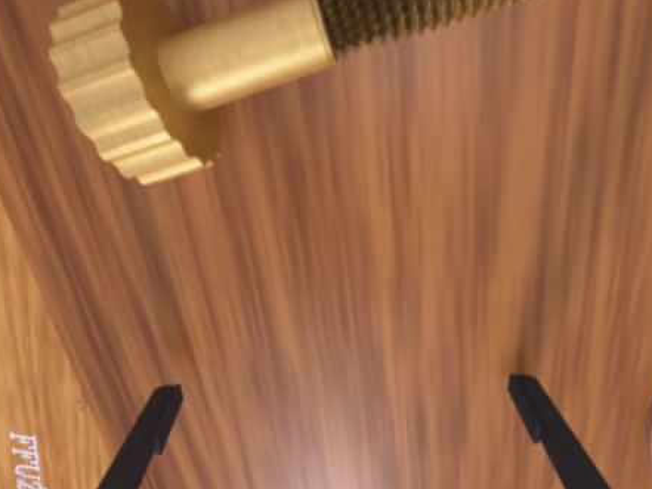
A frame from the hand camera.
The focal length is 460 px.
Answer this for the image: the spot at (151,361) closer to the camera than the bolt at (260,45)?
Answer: No.
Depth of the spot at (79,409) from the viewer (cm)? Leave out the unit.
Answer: 16.7
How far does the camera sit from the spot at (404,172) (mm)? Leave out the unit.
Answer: 122
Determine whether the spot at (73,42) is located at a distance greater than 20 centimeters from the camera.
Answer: No.
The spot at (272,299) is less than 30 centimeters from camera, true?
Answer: Yes.
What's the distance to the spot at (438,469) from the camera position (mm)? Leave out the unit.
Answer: 168
